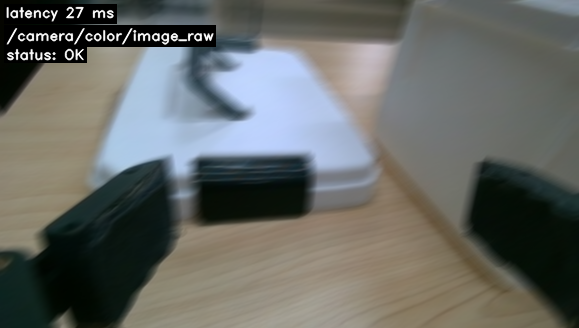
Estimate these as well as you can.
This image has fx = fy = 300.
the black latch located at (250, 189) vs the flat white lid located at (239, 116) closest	the black latch
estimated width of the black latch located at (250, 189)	0.037 m
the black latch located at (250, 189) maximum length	0.065 m
